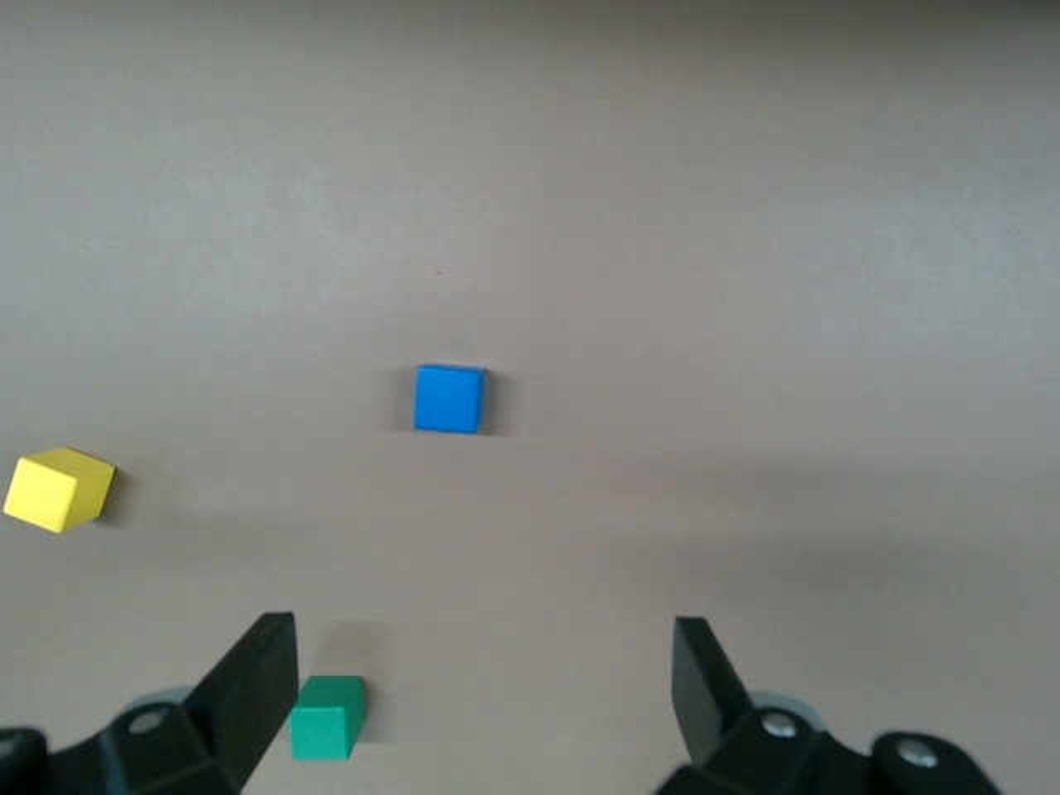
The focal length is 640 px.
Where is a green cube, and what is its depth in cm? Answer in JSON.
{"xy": [328, 711], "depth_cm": 53.4}
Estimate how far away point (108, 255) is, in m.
0.539
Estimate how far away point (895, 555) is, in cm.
56.2
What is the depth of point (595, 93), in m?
0.521
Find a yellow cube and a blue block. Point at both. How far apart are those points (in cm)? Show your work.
Yellow cube: pixel (57, 492), depth ≈ 50.9 cm
Blue block: pixel (451, 393), depth ≈ 50.0 cm
Offset across the image ≈ 32.8 cm
Depth offset = 50.9 − 50.0 = 0.9 cm
Straight-line distance = √(offset across the image² + depth offset²) = √(32.8² + 0.9²) = 32.8 cm
